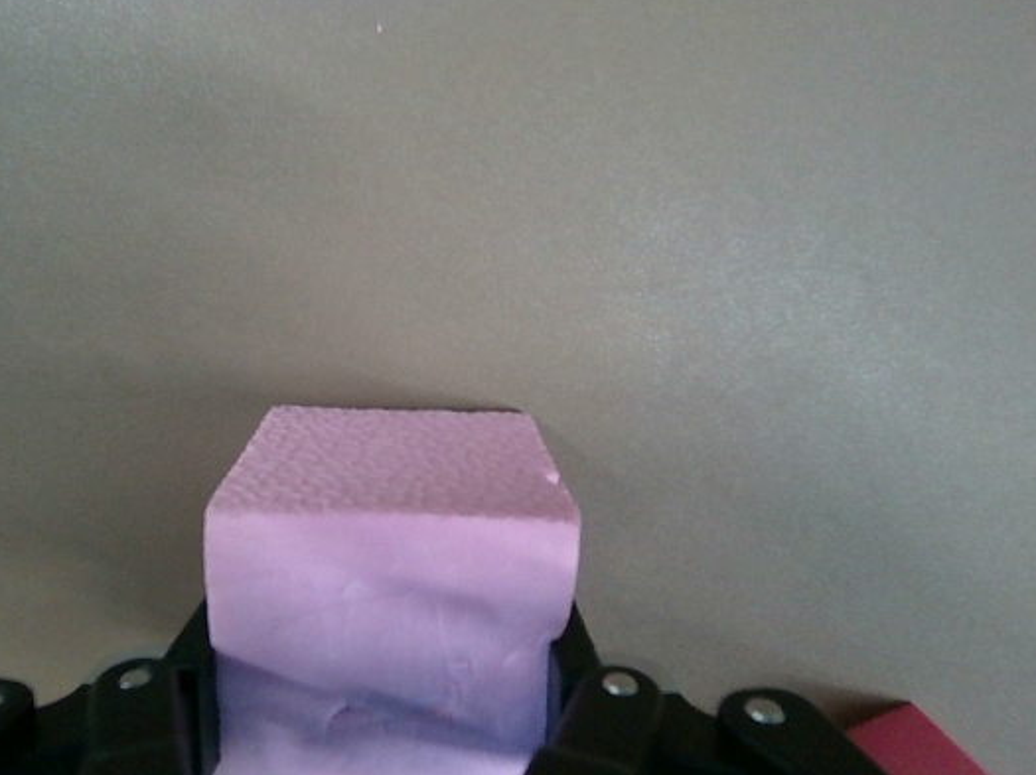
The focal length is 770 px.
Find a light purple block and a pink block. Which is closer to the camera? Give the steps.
Light purple block: pixel (389, 551), depth ≈ 11.6 cm
Pink block: pixel (902, 740), depth ≈ 19.0 cm
Depths: 11.6 < 19.0
Closer: light purple block
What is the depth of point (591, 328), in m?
0.174
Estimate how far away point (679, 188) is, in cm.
16.9
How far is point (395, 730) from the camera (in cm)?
12.1
